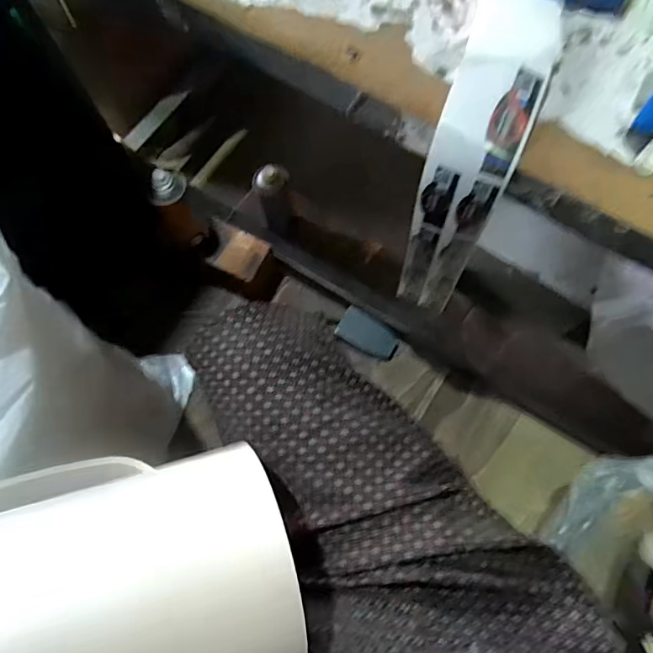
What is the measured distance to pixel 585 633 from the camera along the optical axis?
345 mm

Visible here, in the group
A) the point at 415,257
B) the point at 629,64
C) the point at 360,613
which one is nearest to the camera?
the point at 360,613

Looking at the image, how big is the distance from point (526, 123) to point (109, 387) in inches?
22.37

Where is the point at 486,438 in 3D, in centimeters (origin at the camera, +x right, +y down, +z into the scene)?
(28.1, 19.6, 82.3)

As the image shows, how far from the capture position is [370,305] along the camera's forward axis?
853 mm

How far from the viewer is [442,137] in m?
0.387

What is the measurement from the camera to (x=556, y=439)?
30.62 inches

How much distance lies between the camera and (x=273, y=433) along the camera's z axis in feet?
1.326

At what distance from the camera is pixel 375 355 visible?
34.99 inches

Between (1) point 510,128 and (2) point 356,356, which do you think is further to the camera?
(2) point 356,356

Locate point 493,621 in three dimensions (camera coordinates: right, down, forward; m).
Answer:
(0.123, 0.217, 0.347)

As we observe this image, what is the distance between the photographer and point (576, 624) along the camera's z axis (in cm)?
34.9

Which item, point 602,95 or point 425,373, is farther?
point 425,373

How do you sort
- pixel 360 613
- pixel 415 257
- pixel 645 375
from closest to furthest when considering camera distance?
pixel 360 613 < pixel 415 257 < pixel 645 375

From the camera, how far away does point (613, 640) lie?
34.9 centimetres

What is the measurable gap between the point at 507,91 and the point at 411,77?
7.9 cm

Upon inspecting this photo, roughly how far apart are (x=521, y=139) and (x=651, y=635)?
25.44 inches

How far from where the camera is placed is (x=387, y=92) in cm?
39.8

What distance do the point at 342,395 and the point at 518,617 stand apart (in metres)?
0.213

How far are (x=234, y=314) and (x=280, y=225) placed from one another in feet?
1.675

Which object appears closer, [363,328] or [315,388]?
[315,388]

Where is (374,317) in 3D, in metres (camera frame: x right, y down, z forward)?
(0.089, -0.016, 0.864)

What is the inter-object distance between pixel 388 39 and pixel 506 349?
0.589m
